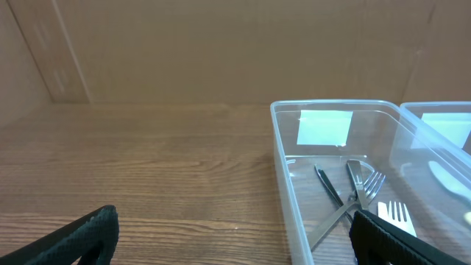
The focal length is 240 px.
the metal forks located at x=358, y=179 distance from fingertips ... 0.319 meters.
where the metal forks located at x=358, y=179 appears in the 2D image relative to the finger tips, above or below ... Above.
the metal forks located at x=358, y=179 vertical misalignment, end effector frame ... Down by 0.145 meters.
